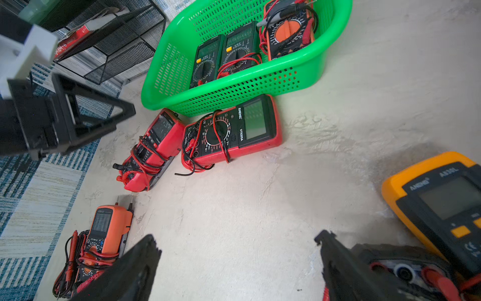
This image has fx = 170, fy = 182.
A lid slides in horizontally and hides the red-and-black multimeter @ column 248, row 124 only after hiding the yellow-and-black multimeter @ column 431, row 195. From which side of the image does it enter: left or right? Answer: right
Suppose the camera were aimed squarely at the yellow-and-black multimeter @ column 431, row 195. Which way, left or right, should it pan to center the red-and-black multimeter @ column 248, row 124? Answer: left
